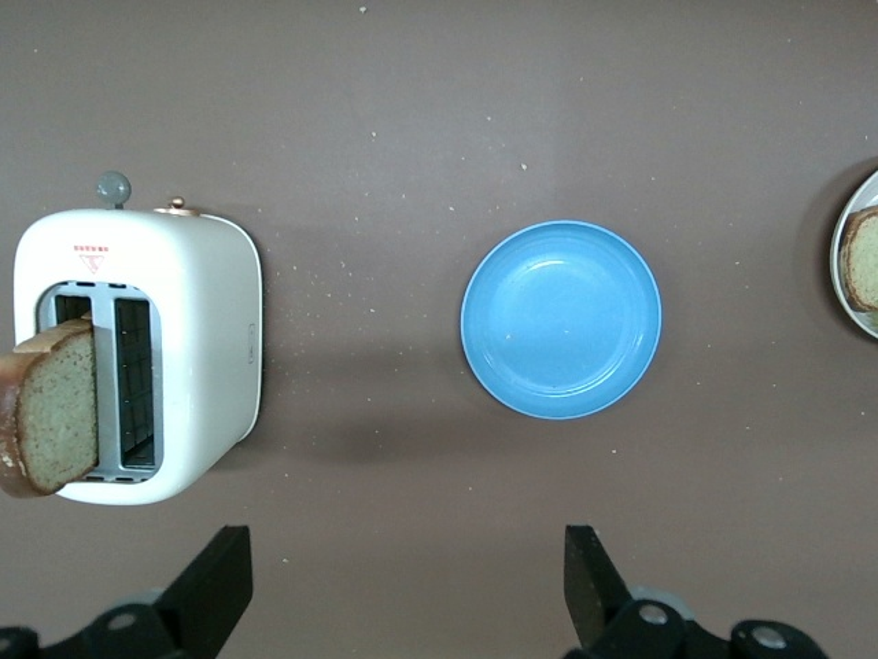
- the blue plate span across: 19.7 cm
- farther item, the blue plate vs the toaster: the blue plate
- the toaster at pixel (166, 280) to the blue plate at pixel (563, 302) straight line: 35.6 cm
